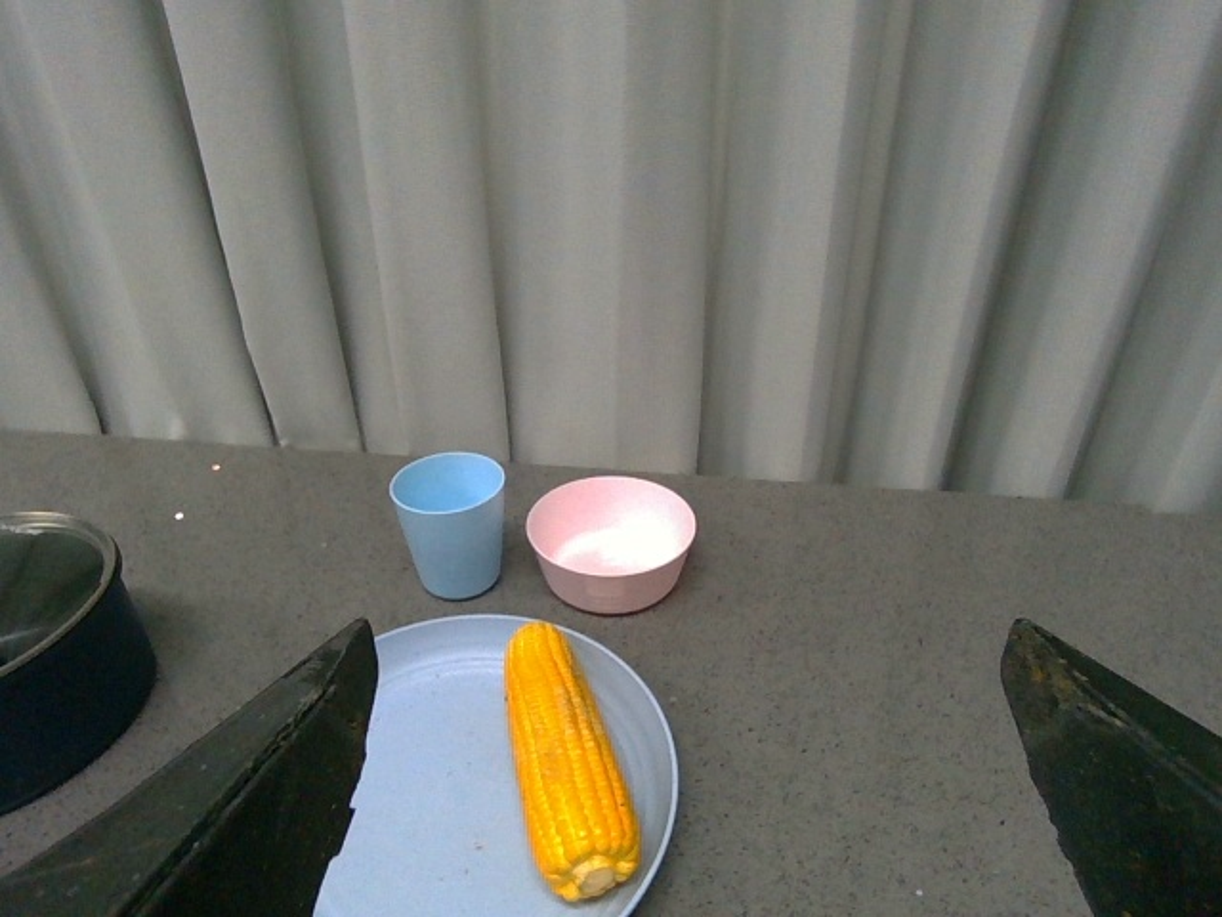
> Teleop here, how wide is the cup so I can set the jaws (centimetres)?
6.7
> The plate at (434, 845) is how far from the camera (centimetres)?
37.4
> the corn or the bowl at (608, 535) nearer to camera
corn
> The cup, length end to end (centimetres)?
10.3
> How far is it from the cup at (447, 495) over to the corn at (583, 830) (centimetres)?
28.1
